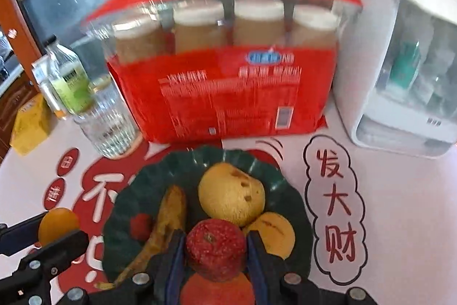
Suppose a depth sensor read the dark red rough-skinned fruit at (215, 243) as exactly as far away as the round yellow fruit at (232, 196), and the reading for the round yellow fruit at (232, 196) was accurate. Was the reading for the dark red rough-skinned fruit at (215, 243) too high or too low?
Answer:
too high
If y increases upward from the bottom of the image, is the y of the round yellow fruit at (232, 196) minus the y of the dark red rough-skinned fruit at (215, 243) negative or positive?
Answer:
positive
